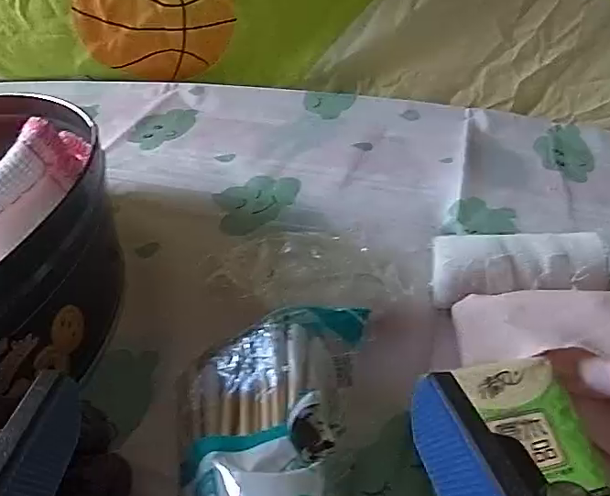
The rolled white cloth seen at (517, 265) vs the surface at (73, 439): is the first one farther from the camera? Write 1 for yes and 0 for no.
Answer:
1
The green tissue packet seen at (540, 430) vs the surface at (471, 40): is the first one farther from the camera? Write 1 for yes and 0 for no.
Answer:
0
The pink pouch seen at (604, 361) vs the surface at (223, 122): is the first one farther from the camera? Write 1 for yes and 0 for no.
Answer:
0
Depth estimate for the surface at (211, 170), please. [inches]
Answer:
13.6 in
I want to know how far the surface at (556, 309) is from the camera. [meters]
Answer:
0.195 m
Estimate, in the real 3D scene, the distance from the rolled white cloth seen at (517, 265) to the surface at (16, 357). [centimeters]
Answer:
19.5 cm
